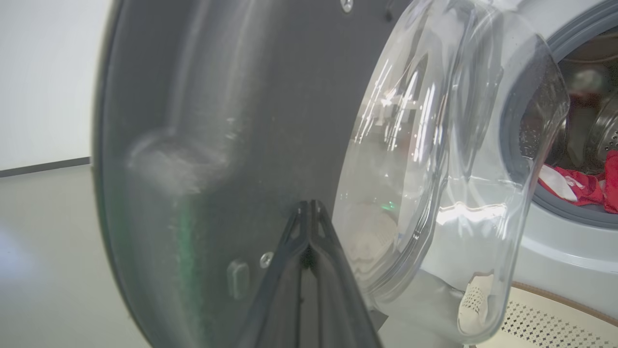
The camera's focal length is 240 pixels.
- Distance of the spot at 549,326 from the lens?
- 46.1 centimeters.
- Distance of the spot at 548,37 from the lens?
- 30.5 centimeters.
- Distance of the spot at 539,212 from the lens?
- 41.4 centimeters.
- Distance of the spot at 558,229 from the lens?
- 40.6 centimeters.
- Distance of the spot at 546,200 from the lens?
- 40.1 centimeters.
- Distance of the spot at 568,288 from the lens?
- 42.3 centimeters.
